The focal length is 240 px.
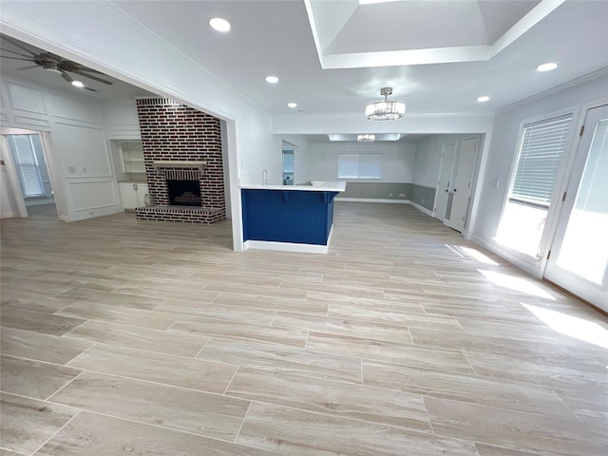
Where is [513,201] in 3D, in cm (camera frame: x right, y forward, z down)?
(342, 385, -43)

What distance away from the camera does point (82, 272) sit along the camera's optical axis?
3.05 m

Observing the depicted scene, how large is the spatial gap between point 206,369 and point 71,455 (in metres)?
0.68

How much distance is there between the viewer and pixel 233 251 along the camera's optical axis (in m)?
3.98

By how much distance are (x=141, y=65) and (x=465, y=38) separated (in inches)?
117

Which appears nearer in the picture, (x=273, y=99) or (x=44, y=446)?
(x=44, y=446)

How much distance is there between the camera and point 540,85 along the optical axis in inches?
118

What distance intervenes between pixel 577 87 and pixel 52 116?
9309 mm

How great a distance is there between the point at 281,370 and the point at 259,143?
407 cm

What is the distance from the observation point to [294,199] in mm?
3877

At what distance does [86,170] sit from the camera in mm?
6090

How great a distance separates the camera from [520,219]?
12.2 ft

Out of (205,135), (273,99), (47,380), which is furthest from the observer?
(205,135)

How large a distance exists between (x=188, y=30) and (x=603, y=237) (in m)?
4.55

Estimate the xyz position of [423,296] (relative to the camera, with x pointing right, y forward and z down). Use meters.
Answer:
(1.33, 2.63, 0.77)

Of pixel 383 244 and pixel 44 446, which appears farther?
pixel 383 244

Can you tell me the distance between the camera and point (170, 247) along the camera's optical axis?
13.4ft

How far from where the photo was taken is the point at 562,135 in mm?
3033

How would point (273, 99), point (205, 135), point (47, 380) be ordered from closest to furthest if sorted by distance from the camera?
point (47, 380), point (273, 99), point (205, 135)

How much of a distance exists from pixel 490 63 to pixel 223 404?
380 cm

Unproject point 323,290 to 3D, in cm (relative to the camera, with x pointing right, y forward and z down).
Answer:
(23, 274, 72)

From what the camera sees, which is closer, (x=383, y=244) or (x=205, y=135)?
(x=383, y=244)

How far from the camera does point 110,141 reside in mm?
6594
